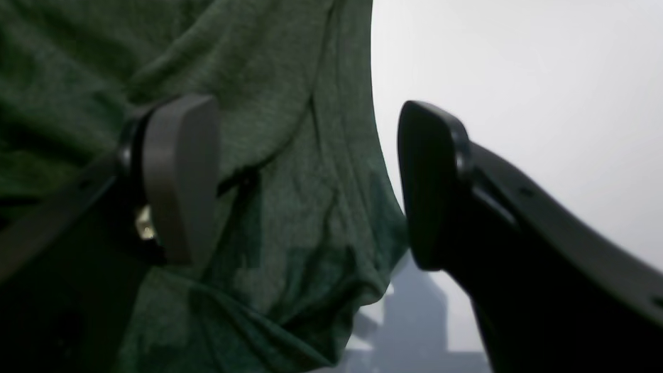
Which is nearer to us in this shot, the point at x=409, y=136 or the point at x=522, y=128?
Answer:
The point at x=409, y=136
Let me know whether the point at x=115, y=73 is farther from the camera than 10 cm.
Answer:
Yes
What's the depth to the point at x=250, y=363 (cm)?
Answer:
20.1 cm
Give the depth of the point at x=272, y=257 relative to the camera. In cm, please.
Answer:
20.2 cm
